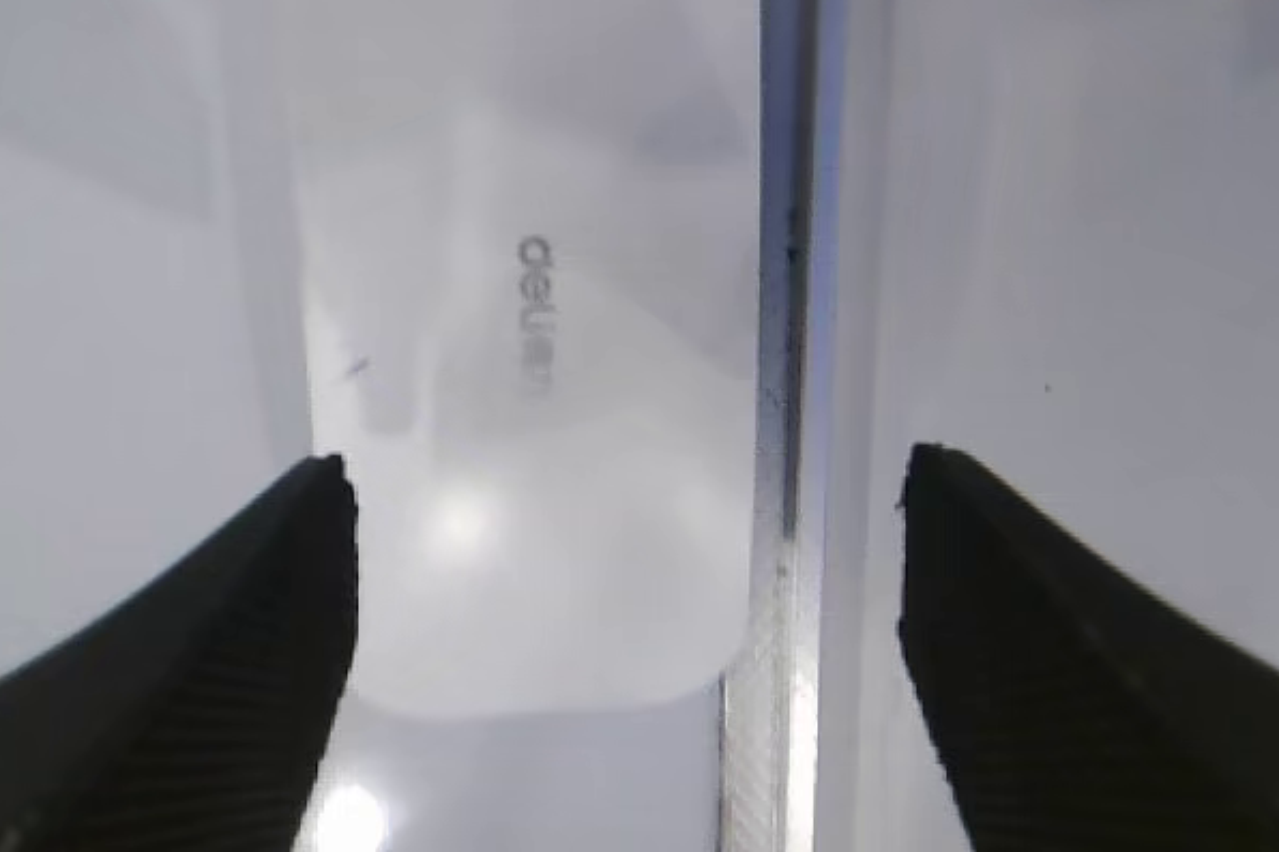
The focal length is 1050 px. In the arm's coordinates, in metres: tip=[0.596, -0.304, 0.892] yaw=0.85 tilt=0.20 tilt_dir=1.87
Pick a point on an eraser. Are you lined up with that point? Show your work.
Eraser: at (518, 292)
Going straight down, the gripper lands at: (603, 425)
Error right in the picture ≈ -0.012 m
Error up in the picture ≈ 0.019 m
Picture right, in the arm's axes = (cos(yaw), sin(yaw)) = (cos(0.85), sin(0.85)) = (0.660, 0.751)
Picture up, in the arm's axes = (-sin(yaw), cos(yaw)) = (-0.751, 0.660)
Move = error right * picture right + error up * picture up = -0.012 * (0.660, 0.751) + 0.019 * (-0.751, 0.660) = (-0.022, 0.004) m
Target = tip + move = (0.596, -0.304) + (-0.022, 0.004) = (0.574, -0.300) m
Distance to move = sqrt((-0.022)^2 + 0.004^2) = 0.022 m
Lined up (within 0.02 m)? 0.022 >= 0.02, so no
